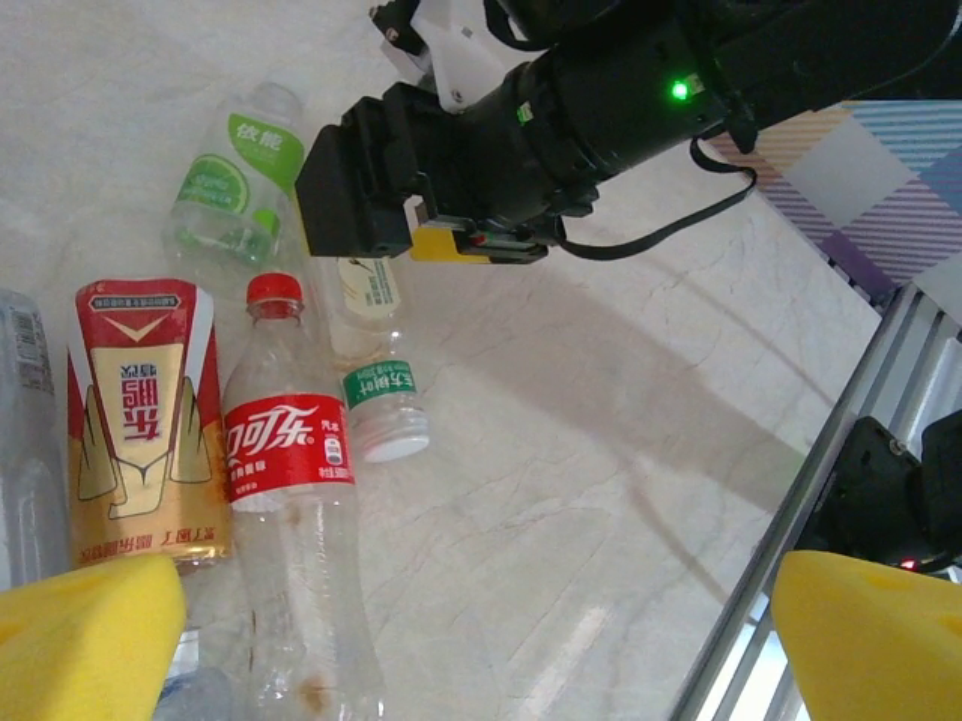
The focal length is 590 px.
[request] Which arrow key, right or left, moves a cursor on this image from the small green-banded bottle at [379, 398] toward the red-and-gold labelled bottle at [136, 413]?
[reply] left
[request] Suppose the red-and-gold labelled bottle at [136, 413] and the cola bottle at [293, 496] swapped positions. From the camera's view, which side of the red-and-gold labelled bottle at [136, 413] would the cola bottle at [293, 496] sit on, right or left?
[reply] left
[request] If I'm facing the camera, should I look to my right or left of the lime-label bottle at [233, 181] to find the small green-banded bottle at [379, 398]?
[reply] left
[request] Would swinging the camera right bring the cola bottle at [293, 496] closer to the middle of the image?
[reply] no
